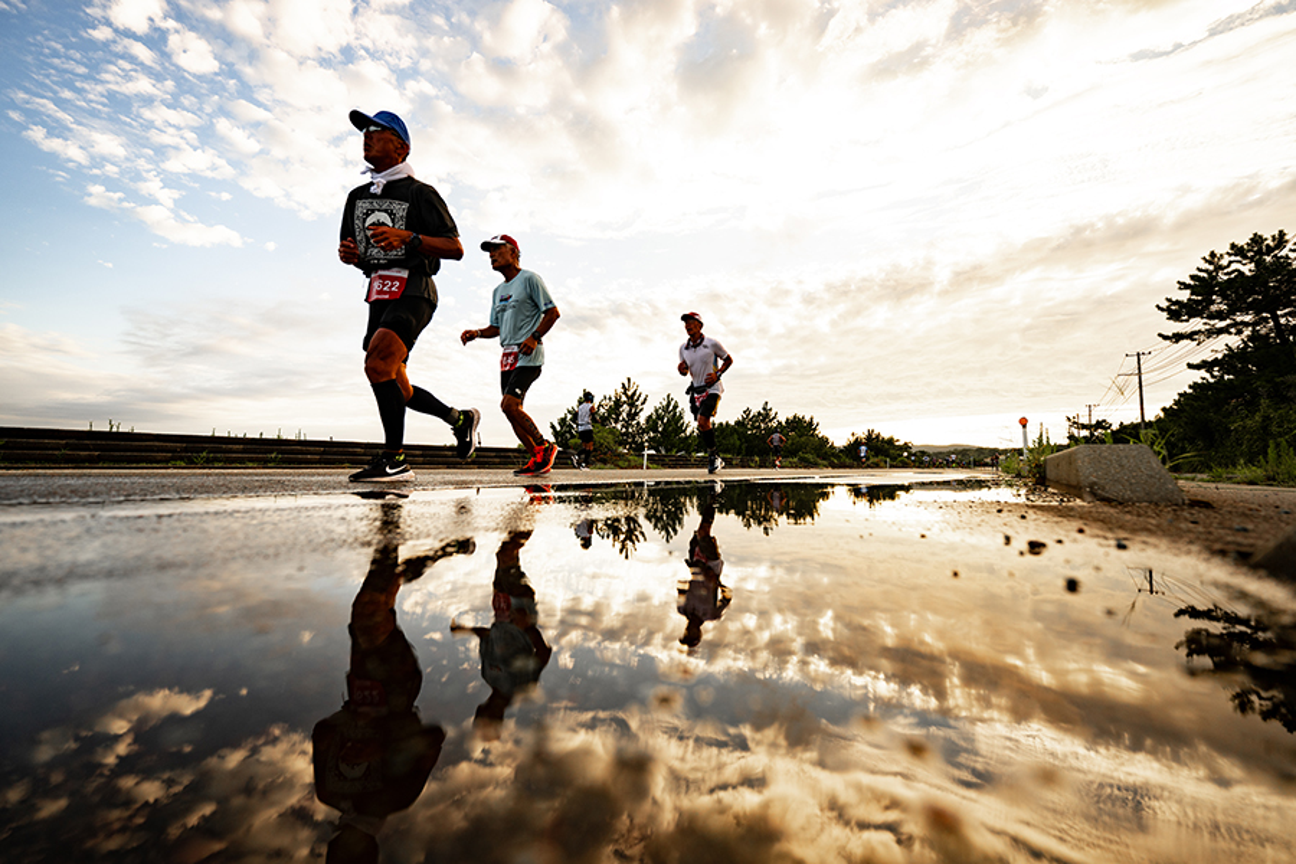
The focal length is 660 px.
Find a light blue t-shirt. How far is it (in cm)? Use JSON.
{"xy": [520, 313], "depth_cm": 401.5}
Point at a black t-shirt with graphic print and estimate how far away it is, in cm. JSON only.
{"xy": [403, 216], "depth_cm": 304.8}
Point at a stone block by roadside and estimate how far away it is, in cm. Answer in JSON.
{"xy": [1112, 474], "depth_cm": 268.6}
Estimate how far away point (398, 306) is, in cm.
301.4
